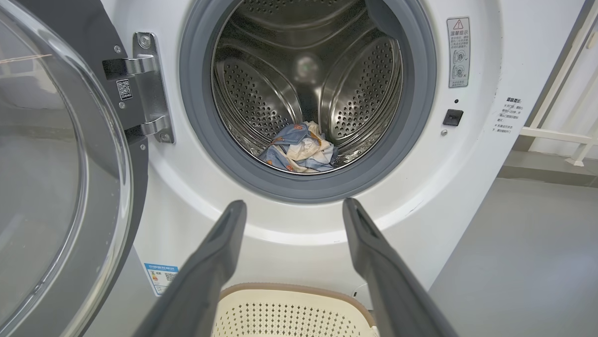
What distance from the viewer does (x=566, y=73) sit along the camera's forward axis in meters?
0.997

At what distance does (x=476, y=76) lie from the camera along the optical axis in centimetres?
27.6

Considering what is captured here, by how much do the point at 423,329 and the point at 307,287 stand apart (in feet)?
1.383

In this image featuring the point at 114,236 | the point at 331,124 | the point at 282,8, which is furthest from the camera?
the point at 331,124

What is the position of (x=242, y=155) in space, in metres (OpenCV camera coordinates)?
(-0.089, -0.020, 0.379)

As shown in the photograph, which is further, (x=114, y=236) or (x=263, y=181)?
(x=263, y=181)

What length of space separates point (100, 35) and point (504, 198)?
4.428ft

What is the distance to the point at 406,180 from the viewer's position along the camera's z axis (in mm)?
358

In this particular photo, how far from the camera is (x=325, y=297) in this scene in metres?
0.428

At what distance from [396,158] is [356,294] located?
30.5cm

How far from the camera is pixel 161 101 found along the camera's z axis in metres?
0.294

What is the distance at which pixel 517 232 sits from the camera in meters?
0.808

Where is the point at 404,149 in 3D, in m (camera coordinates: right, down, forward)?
(0.146, -0.026, 0.332)

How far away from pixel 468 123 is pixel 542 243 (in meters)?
0.800

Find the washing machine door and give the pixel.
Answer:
(44,165)

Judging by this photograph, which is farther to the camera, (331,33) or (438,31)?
(331,33)

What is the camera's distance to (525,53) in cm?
24.8

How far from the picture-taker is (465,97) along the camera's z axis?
0.291 metres
